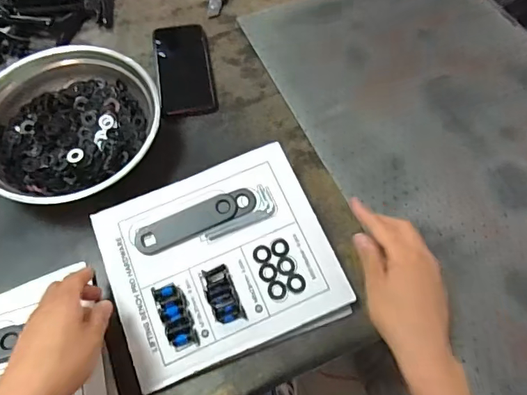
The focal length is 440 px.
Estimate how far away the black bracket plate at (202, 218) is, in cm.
47.7
